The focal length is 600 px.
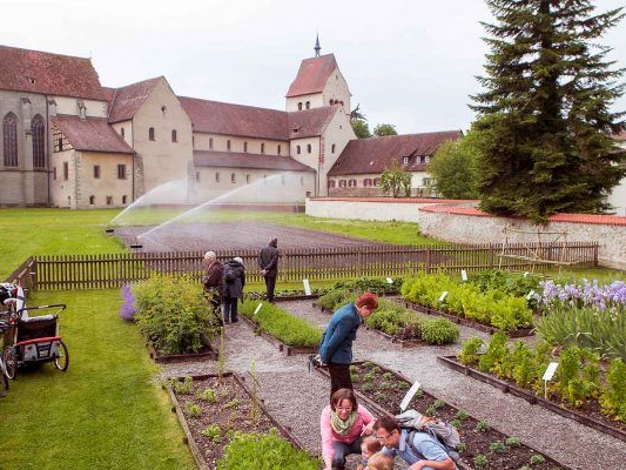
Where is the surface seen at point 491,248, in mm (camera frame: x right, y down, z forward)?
(6858, 521, 23607)

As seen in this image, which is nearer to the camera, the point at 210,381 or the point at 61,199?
the point at 210,381

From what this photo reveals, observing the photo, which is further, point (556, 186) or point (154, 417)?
point (556, 186)

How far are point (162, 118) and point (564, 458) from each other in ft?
201

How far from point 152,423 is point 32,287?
11.6 meters

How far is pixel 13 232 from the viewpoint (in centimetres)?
3448

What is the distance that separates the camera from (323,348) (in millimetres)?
7639

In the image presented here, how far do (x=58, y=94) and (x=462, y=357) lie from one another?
59.4 m

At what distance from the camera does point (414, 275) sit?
20.8 m

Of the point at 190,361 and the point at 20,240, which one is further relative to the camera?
the point at 20,240

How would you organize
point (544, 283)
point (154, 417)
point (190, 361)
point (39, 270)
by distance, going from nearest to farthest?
point (154, 417)
point (190, 361)
point (544, 283)
point (39, 270)

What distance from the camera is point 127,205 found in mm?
61465

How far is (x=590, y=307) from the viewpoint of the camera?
12793 millimetres

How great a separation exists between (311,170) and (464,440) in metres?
69.5

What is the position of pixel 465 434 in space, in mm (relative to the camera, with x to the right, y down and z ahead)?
(1953, 2554, 7848)

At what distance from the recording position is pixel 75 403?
29.4ft

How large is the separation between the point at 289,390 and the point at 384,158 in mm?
63365

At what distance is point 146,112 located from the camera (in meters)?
62.0

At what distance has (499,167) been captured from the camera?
31966mm

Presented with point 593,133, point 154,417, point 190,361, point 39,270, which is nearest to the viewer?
point 154,417

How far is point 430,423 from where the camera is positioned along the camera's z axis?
5981 millimetres

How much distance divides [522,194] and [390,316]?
63.5 ft

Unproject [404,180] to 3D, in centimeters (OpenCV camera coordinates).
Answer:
(900, -538, 6007)
